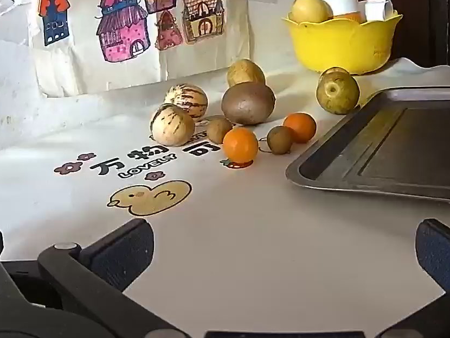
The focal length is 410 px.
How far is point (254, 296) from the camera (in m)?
0.207
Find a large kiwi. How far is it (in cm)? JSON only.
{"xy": [249, 104], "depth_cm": 45.6}
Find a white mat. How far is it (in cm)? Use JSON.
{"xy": [280, 239], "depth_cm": 25.7}
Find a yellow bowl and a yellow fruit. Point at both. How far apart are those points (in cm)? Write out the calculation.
Yellow bowl: pixel (342, 44), depth ≈ 62.2 cm
Yellow fruit: pixel (308, 8), depth ≈ 61.1 cm
Offset across the image ≈ 7.6 cm
Depth offset = 62.2 - 61.1 = 1.1 cm
Distance = sqrt(offset across the image^2 + depth offset^2) = sqrt(7.6^2 + 1.1^2) = 7.7 cm
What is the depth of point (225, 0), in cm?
63.6
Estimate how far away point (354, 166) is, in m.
0.352
